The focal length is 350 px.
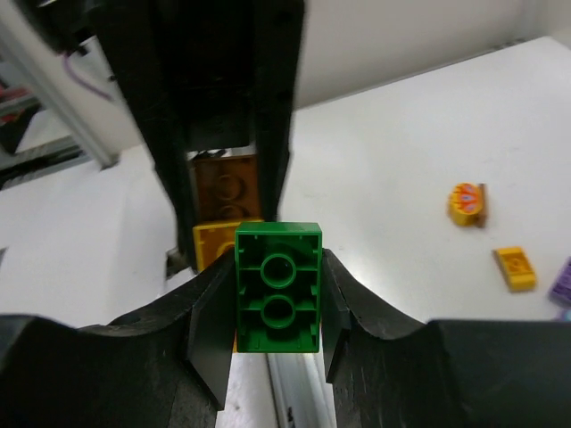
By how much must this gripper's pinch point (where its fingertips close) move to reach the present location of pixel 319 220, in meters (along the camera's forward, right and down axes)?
(0.455, 0.051, -0.003)

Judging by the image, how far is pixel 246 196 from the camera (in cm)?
18.4

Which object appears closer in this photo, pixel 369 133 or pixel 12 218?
pixel 369 133

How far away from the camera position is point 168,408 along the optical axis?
0.069m

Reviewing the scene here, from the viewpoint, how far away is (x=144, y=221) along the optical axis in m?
0.695

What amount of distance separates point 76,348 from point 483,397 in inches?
1.74

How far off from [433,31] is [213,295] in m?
0.911

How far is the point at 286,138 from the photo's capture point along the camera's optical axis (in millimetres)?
163

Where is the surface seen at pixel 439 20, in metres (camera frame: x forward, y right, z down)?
(0.795, 0.335, -0.440)

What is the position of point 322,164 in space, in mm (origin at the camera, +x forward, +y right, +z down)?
(686, 57, -92)

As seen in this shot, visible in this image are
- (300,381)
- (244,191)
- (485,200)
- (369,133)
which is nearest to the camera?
(244,191)

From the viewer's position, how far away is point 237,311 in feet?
0.421

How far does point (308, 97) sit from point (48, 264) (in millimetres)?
667

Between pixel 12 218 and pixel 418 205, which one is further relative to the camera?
pixel 12 218

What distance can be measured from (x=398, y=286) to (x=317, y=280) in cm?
40.4

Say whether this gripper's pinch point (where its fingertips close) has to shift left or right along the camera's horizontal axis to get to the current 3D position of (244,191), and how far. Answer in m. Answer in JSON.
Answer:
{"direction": "left", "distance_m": 0.020}

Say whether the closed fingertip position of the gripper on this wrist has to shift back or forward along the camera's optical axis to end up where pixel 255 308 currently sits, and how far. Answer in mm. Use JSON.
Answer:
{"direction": "back", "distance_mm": 21}

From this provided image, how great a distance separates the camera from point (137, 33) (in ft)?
0.425

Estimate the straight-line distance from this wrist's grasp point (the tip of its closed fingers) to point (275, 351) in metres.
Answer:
0.038

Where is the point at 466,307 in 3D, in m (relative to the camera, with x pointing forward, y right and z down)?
(0.461, 0.229, 0.127)

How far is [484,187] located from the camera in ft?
1.759

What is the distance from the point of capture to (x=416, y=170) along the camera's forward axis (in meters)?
0.623

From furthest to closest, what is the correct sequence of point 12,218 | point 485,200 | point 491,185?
point 12,218
point 491,185
point 485,200

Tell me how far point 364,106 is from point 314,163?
19.3cm

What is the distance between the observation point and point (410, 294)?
48.8cm

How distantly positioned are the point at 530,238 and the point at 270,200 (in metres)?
0.485

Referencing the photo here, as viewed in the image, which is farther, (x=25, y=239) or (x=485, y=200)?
(x=25, y=239)
